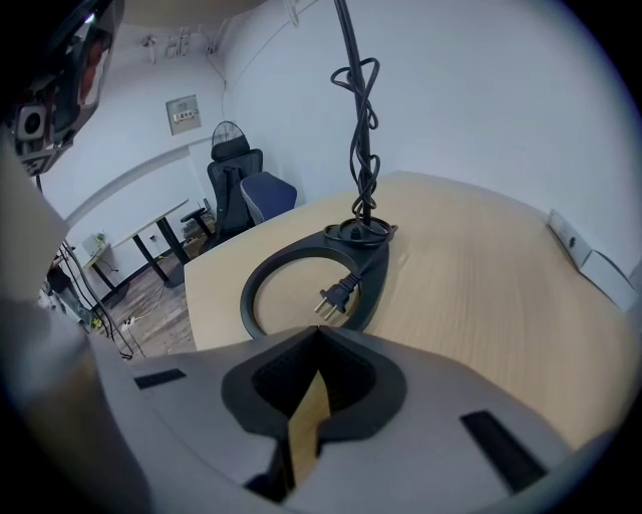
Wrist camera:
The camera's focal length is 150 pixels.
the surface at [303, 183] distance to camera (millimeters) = 1368
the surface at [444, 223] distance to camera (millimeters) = 247
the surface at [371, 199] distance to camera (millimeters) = 194
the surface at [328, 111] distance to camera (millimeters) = 806
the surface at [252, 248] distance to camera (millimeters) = 249
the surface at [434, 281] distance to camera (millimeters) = 149
